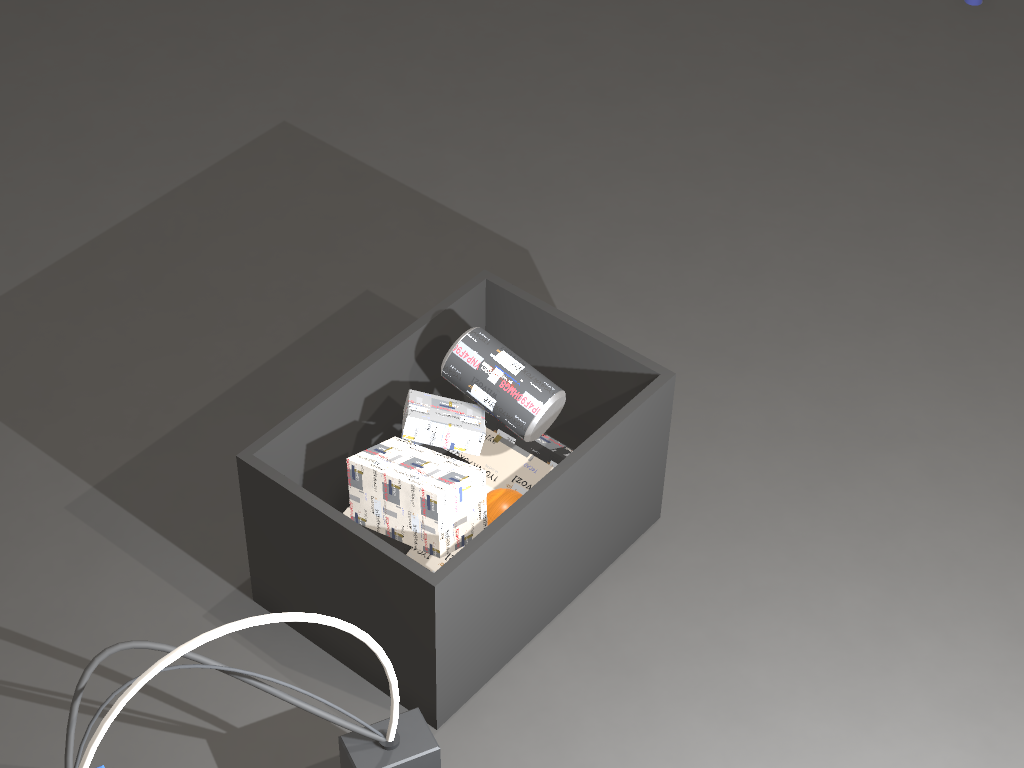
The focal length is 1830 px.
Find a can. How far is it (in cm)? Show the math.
Position in the image: (503, 384)
Edges: (452, 345), (552, 422)
Apparent size = sqrt((552 - 452)**2 + (422 - 345)**2) = 126 px
Actual size ~ 13.1 cm
Distance = focal length * actual size / apparent size = 1830 * 13.1 / 126 = 190.3 cm
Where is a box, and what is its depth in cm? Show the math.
Position in the image: (417, 496)
Edges: (347, 471), (487, 523)
Apparent size = sqrt((487 - 347)**2 + (523 - 471)**2) = 149 px
Actual size ~ 15.0 cm
Distance = focal length * actual size / apparent size = 1830 * 15.0 / 149 = 184.2 cm
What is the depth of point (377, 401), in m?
1.940
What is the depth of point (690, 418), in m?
2.165
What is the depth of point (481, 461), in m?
1.970
